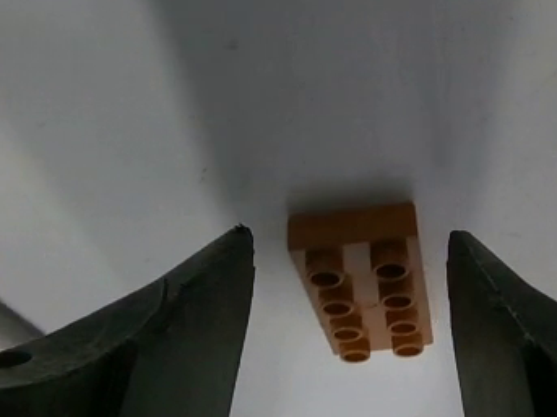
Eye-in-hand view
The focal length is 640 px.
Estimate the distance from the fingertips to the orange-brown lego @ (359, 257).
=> About 8 mm straight-line.
